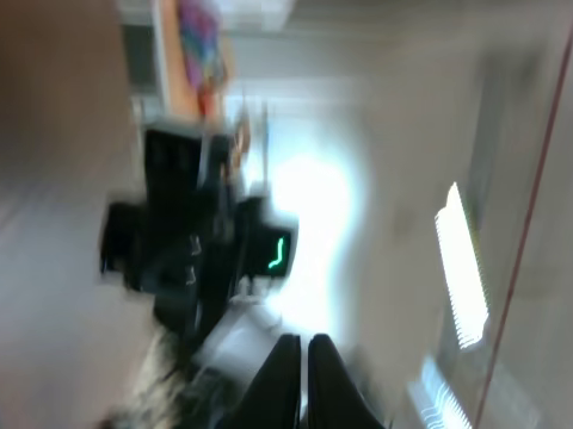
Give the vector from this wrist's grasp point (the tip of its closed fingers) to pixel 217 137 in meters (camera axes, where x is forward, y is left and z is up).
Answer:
(0.206, 0.055, 0.093)

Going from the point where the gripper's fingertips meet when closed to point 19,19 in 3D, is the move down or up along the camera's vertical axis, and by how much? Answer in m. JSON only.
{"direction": "up", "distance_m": 0.252}

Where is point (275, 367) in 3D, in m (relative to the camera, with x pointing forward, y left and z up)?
(0.075, 0.002, -0.030)

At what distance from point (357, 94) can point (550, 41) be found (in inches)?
48.01

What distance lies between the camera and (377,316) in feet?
10.187

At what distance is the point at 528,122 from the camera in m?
2.419

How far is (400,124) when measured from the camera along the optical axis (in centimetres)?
282.6

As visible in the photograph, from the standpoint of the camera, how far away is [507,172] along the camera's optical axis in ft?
8.493

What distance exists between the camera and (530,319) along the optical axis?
8.055ft

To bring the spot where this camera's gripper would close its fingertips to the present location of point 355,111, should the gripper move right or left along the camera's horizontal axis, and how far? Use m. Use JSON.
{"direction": "right", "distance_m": 0.501}

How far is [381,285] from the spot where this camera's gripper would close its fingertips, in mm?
3106

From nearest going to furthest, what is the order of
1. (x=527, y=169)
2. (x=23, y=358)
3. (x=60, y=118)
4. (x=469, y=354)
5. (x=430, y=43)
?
(x=23, y=358) → (x=60, y=118) → (x=527, y=169) → (x=430, y=43) → (x=469, y=354)

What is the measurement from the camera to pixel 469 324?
116.33 inches

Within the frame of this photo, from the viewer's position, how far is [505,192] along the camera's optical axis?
103.05 inches

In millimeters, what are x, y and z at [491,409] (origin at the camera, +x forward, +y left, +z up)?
(2720, -1484, -1414)

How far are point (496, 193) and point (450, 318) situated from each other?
1056 mm

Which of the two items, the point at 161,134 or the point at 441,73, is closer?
the point at 161,134

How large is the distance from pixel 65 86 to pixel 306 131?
2.349 metres

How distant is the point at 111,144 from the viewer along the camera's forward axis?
2.399 ft

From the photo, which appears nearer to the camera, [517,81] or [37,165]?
[37,165]

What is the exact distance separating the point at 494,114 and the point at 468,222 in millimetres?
804

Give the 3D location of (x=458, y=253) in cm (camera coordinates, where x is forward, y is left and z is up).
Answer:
(292.9, -133.3, -29.9)

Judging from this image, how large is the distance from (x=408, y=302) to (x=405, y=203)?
80.7cm

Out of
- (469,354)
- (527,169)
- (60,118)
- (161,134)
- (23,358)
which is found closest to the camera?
(161,134)

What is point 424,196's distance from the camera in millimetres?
2918

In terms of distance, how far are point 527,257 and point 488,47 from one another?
4.835 ft
